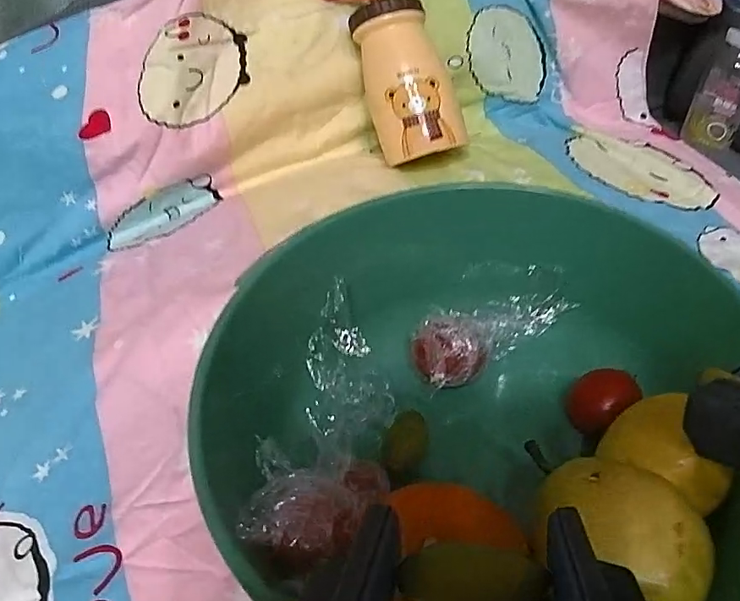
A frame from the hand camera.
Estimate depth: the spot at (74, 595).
0.178 m
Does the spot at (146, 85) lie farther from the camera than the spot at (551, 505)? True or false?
true
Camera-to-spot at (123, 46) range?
0.359 m
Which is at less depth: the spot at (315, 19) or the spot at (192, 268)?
the spot at (192, 268)
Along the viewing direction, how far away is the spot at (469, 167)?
0.409 m
